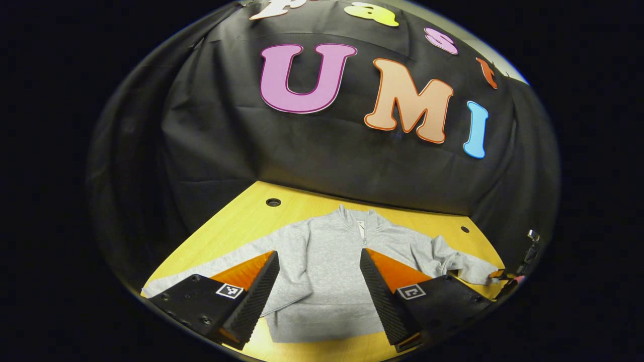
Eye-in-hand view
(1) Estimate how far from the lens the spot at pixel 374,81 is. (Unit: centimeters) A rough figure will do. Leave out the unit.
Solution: 39
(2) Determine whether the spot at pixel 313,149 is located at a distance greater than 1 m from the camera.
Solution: No.
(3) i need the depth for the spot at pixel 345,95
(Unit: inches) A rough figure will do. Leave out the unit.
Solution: 17
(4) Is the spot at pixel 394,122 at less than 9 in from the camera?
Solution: No.
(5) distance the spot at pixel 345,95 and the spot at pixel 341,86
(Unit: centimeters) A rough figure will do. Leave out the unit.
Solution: 4
